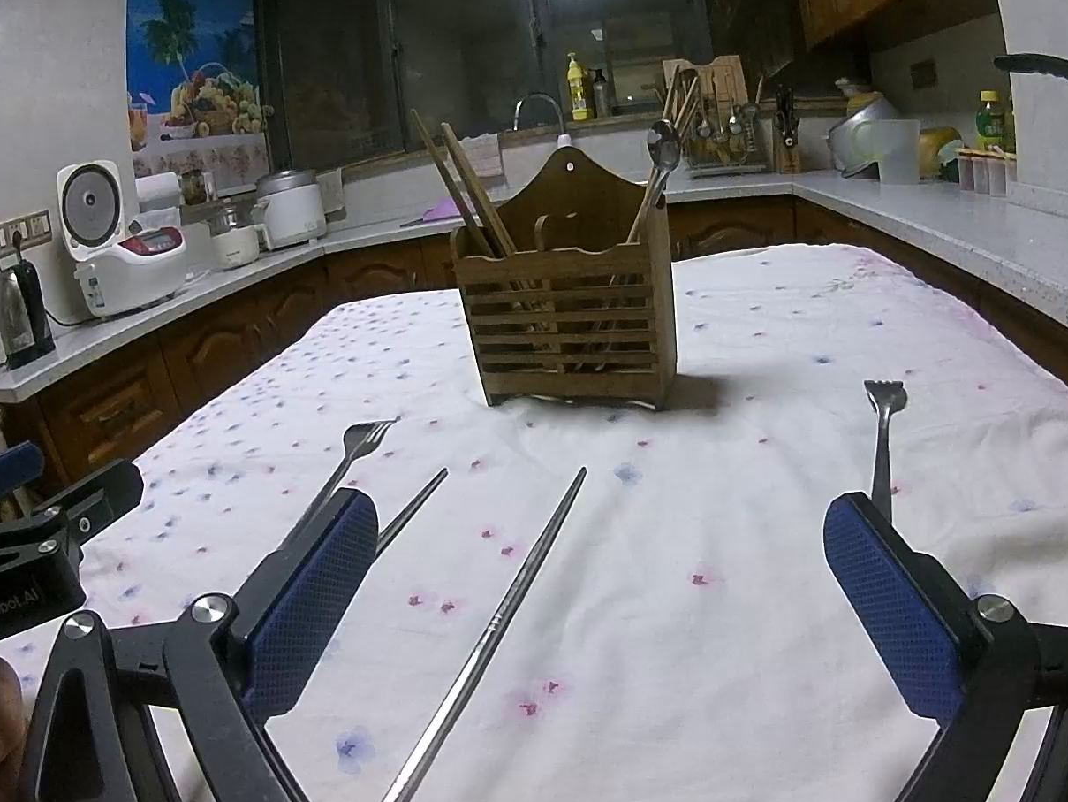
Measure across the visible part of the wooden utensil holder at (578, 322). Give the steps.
Actual size: about 19.1 cm
Edges: (555, 150), (570, 398)
Apparent size = sqrt((570 - 555)^2 + (398 - 150)^2) = 248 px
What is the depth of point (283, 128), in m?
2.140
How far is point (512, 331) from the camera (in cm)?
39.3
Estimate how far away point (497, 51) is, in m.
1.986
